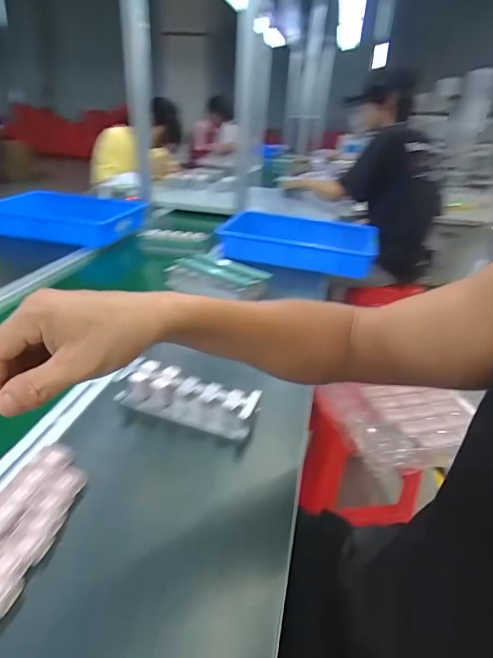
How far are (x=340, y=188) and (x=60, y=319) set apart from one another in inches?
57.32

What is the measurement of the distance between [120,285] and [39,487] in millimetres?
865

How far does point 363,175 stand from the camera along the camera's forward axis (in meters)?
1.43

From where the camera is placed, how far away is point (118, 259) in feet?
3.76

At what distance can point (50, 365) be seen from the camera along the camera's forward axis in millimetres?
256

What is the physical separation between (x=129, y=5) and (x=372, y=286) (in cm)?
129.4

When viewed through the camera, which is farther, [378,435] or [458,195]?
[458,195]

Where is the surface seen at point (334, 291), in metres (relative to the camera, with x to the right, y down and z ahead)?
(0.376, -0.161, 1.630)

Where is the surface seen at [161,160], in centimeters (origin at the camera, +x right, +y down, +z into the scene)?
(-43.6, -86.3, 195.7)

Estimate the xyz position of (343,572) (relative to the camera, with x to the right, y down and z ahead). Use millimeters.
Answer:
(104, 261, 410)

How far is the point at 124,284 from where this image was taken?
1.20m

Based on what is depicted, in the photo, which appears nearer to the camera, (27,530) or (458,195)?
(27,530)

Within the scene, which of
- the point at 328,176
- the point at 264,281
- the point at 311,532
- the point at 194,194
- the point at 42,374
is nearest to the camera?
the point at 42,374

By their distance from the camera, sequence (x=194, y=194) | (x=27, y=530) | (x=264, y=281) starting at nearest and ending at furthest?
(x=27, y=530)
(x=264, y=281)
(x=194, y=194)

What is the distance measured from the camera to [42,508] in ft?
1.27

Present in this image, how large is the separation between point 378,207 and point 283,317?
1.47 m

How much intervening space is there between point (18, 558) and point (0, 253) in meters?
1.09

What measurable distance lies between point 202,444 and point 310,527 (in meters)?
0.18

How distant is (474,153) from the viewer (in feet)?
6.92

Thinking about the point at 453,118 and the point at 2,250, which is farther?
the point at 453,118

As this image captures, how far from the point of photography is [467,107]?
79.46 inches

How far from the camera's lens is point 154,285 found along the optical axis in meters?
1.23

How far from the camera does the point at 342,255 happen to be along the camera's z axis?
98.3cm
